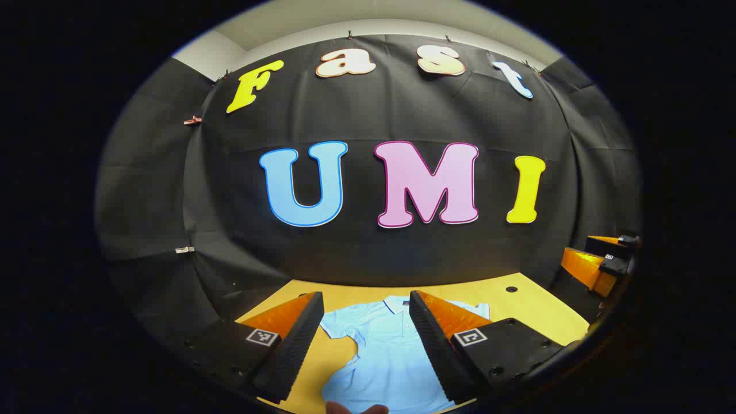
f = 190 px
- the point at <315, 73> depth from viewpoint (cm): 55.5
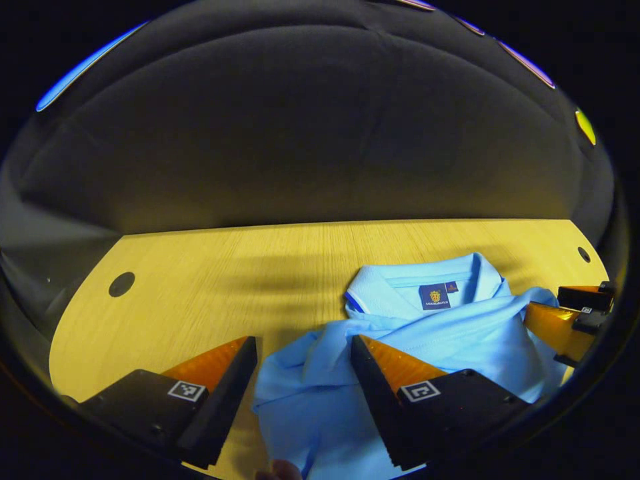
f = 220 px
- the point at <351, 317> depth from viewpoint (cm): 16.7
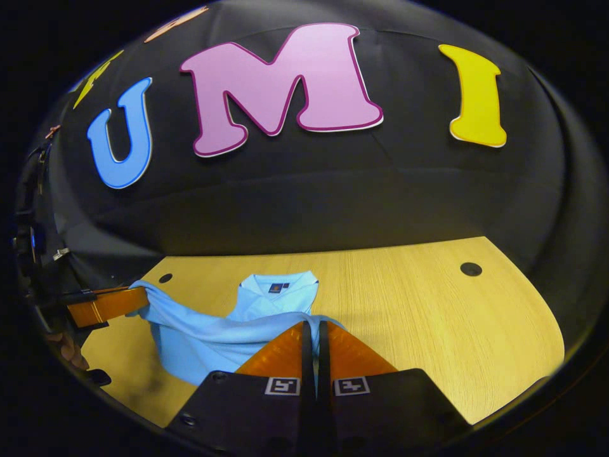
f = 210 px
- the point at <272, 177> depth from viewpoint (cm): 38.1
